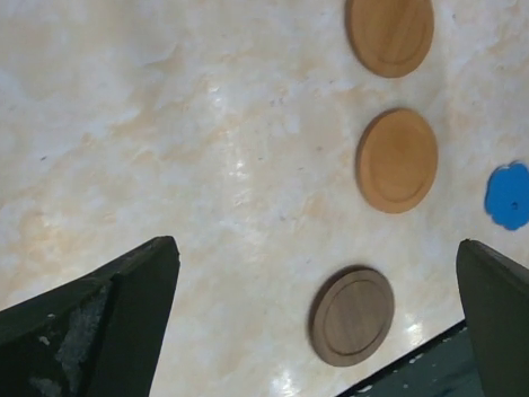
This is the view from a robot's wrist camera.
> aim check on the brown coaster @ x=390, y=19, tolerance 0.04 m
No.
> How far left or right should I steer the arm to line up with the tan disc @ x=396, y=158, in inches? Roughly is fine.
right: 3
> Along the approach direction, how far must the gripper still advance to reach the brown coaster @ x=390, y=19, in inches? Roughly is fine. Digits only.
11
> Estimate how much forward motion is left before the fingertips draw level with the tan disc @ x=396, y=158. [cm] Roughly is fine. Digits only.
21
